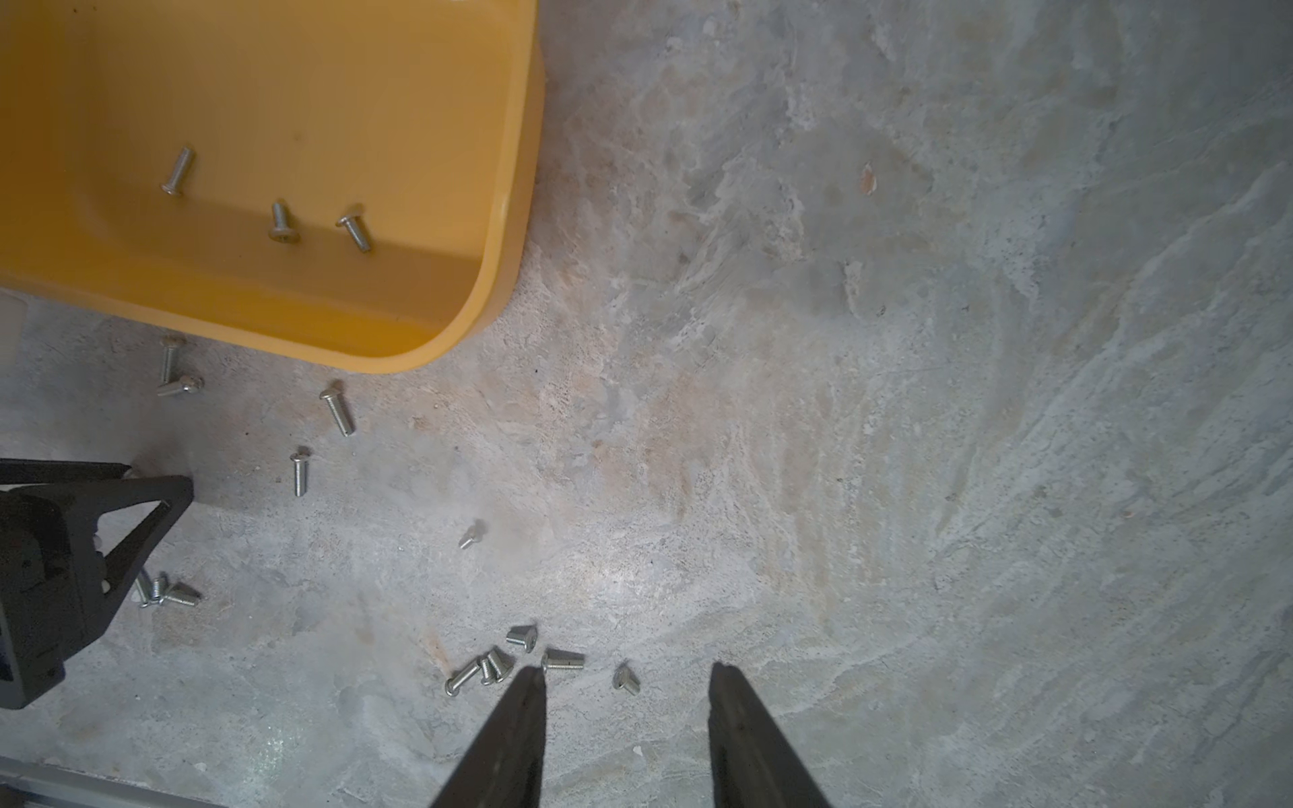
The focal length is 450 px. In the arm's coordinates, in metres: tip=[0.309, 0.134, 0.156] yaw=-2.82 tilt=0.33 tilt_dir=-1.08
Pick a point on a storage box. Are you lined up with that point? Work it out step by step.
Storage box: at (520, 176)
Spot straight below the gripper: (645, 489)
Offset right in the picture: about -0.047 m
Offset up in the picture: about 0.126 m
Picture right, in the arm's axes = (cos(yaw), sin(yaw)) = (cos(-2.82), sin(-2.82)) = (-0.949, -0.316)
Picture up, in the arm's axes = (-sin(yaw), cos(yaw)) = (0.316, -0.949)
Move = offset right * picture right + offset up * picture up = -0.047 * (-0.949, -0.316) + 0.126 * (0.316, -0.949) = (0.084, -0.105) m
Goal = tip + move = (0.309, 0.134) + (0.084, -0.105) = (0.393, 0.029) m
Distance to move = sqrt(0.084^2 + (-0.105)^2) = 0.134 m
Lined up (within 0.02 m)? 0.134 >= 0.02, so no
